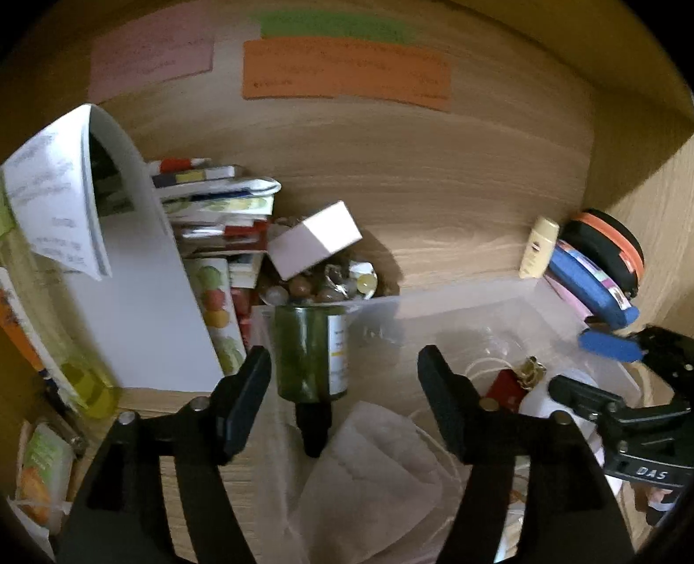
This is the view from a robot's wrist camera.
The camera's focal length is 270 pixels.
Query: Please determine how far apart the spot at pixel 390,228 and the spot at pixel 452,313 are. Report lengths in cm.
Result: 11.7 centimetres
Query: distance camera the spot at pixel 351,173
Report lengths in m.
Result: 0.252 metres
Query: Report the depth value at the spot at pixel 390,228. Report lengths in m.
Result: 0.295 metres
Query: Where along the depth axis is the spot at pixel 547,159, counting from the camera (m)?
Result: 0.280 metres
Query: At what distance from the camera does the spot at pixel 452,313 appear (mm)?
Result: 282 millimetres
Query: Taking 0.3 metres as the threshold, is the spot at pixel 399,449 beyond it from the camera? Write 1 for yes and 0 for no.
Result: 0
